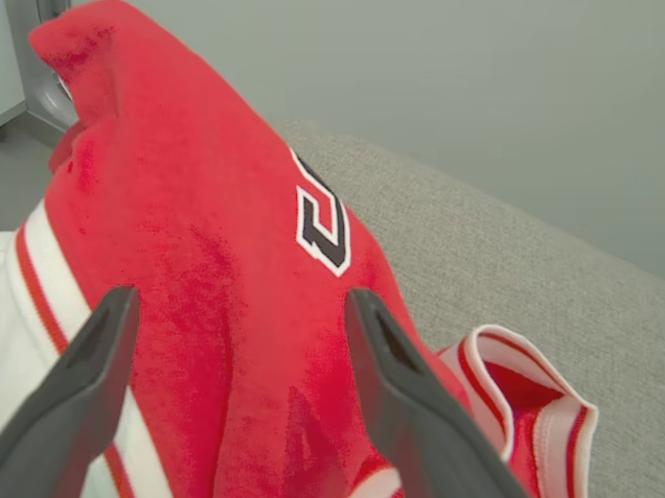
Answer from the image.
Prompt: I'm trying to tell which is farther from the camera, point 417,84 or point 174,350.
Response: point 417,84

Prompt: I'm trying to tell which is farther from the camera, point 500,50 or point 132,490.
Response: point 500,50

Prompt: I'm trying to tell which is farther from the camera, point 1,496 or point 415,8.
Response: point 415,8

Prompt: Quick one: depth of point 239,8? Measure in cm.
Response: 63.5 cm

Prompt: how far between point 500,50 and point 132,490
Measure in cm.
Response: 57.2 cm

